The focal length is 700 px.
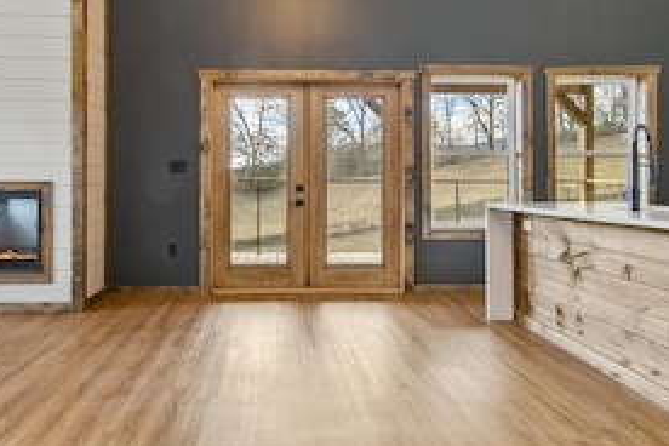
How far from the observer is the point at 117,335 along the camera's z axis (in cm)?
485

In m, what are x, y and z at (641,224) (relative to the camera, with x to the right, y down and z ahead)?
(1.41, 0.00, 3.32)

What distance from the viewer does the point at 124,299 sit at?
621 centimetres

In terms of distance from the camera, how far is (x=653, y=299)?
11.3 ft

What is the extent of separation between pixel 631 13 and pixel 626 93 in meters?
0.77

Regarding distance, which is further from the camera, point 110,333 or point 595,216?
point 110,333

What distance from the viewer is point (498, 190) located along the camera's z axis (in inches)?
270

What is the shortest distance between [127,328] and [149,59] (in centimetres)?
270

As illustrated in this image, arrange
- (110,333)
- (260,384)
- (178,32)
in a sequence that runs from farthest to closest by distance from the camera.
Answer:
(178,32) > (110,333) > (260,384)

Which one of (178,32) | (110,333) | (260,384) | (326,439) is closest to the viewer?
(326,439)

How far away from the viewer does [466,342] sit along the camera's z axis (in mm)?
4711

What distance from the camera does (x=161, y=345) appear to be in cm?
457

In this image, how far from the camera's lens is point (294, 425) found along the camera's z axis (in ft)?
10.1

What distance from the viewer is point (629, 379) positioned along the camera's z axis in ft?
12.1

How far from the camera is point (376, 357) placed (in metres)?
4.32

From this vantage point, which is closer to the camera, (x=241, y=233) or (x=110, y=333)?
(x=110, y=333)

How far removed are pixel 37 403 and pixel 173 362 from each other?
0.93m

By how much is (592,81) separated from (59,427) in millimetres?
5828

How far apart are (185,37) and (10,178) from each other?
2052mm

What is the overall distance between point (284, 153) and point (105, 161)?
169 cm

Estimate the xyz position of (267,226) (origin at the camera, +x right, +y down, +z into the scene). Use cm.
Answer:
(-66, 2, 663)

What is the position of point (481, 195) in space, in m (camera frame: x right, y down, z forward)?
(1.40, -0.29, 6.87)
